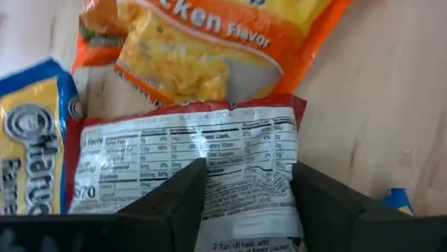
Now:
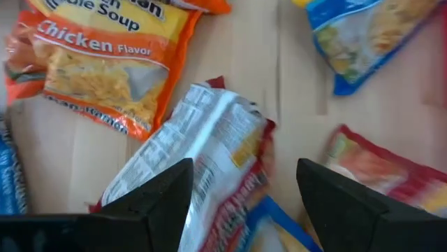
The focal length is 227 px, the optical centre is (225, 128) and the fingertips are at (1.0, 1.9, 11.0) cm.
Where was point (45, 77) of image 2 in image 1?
[121, 46]
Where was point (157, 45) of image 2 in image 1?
[280, 35]
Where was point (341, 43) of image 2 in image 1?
out of view
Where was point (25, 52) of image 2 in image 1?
[106, 8]
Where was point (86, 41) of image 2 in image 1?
[189, 9]
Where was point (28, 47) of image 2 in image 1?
[111, 2]
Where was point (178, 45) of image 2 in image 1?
[306, 39]
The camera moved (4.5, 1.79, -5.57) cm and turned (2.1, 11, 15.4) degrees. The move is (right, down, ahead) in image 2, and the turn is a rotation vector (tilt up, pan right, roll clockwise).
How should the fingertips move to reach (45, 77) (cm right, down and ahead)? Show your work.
Match in image 1: (121, 46)
Lens distortion: small
Corrected for the turn = (121, 46) rotated by (-2.1, -11, -15.4) degrees = (44, 86)
Shift in y = 86 − 77 = 9 px, too small to triangulate
Depth by eye ≈ 15.9 cm
Right of the camera ≈ -12.8 cm
Down from the camera ≈ -3.6 cm
Offset = (right, down, depth) − fingertips = (-12.8, -3.6, 15.9) − (1.0, 1.9, 11.0) = (-13.8, -5.5, 4.9) cm
Between the fingers? no
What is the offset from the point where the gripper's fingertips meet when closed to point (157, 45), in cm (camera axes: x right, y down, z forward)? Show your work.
Match in image 1: (280, 35)
Lens distortion: small
Corrected for the turn = (280, 35) rotated by (-2.1, -11, -15.4) degrees = (211, 41)
Shift in x = 211 − 157 = 54 px
Pixels from centre = 211 − 225 = -14 px
Depth = (focal length × move right − pixels from centre × move ahead) / shift = (227 × 4.5 − (-14) × (-5.57)) / 54 = (1021.5 − 77.98) / 54 = 943.52 / 54 = 17.5 cm
Right of the camera = (x − centre x) × depth / focal length = (157 − 225) × 17.5 / 227 = -5.2 cm
Down from the camera = (y − centre y) × depth / focal length = (45 − 128) × 17.5 / 227 = -6.4 cm
Offset = (right, down, depth) − fingertips = (-5.2, -6.4, 17.5) − (1.0, 1.9, 11.0) = (-6.2, -8.3, 6.5) cm
Between the fingers? no
